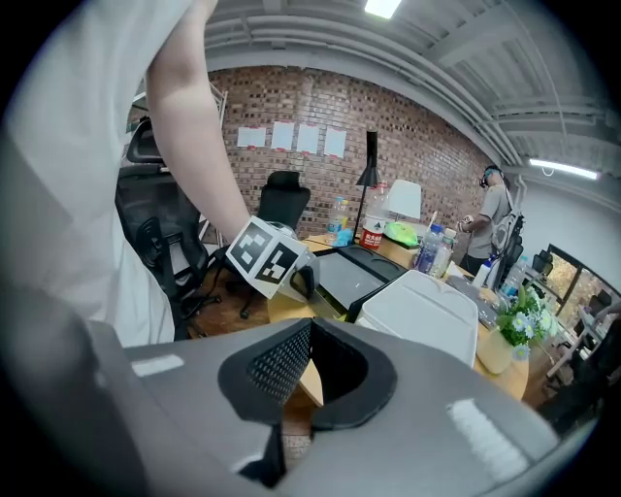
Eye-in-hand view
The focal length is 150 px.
The camera sees the surface at <248, 155> at a depth of 1.36 meters.
Comparing how far the surface at <407, 183> and the surface at <248, 192> are from the camera, the nearer is the surface at <407, 183>.
Between the surface at <242, 288> and the surface at <248, 192>, the distance is 1.04 meters.
The surface at <248, 155> and the surface at <200, 280> are 1.32 meters apart.
Between the surface at <333, 175> and the surface at <421, 248>, the object deeper in the scene is the surface at <333, 175>.
Of the pair the surface at <242, 288> and the surface at <200, 280>, the one farther out is the surface at <242, 288>.
